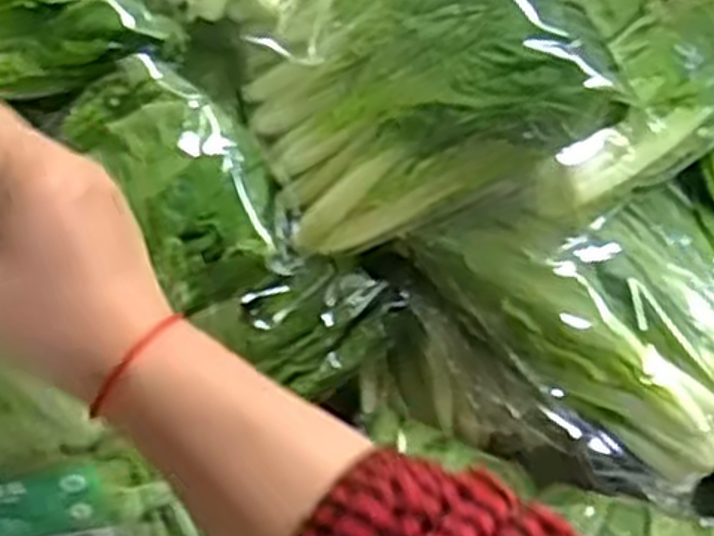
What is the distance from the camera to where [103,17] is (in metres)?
0.551

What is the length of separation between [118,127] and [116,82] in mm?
26

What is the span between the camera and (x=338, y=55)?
0.543 meters

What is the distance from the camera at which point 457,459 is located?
20.97 inches

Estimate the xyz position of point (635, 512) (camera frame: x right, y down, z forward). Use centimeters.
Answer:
(13.8, 12.1, 52.3)

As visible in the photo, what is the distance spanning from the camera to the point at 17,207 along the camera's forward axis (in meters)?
0.367

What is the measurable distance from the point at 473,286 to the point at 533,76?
4.28 inches

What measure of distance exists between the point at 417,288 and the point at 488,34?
0.449 ft

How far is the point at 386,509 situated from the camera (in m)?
0.332

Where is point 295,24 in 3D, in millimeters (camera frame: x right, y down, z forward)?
(-33, -128, 557)

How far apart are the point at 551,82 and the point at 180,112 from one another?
18.5 cm

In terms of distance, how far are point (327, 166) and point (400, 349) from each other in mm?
115

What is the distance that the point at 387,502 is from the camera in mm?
334

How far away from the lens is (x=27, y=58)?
55.3 centimetres

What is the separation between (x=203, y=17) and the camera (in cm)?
58.8

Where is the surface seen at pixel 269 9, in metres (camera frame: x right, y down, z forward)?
(-0.047, -0.137, 0.563)

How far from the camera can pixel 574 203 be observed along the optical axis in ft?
1.751
